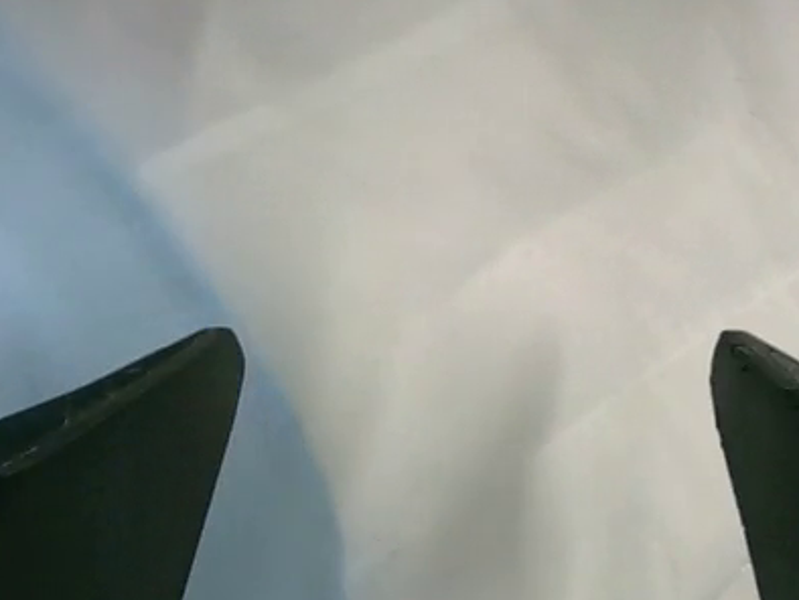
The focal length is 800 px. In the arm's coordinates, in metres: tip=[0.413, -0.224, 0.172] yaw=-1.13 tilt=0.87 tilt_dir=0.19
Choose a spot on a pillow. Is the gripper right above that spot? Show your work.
Pillow: pixel (611, 41)
Spot straight below the gripper: (399, 300)
Gap right in the picture ~ 0.073 m
Gap up in the picture ~ 0.082 m
Picture right, in the arm's axes = (cos(yaw), sin(yaw)) = (cos(-1.13), sin(-1.13)) = (0.427, -0.904)
Picture up, in the arm's axes = (-sin(yaw), cos(yaw)) = (0.904, 0.427)
Move = gap right * picture right + gap up * picture up = 0.073 * (0.427, -0.904) + 0.082 * (0.904, 0.427) = (0.105, -0.031) m
New position = tip + move = (0.413, -0.224) + (0.105, -0.031) = (0.518, -0.255) m
Distance to move = sqrt(0.105**2 + (-0.031)**2) = 0.109 m
Lined up (within 0.02 m)? 0.109 >= 0.02, so no
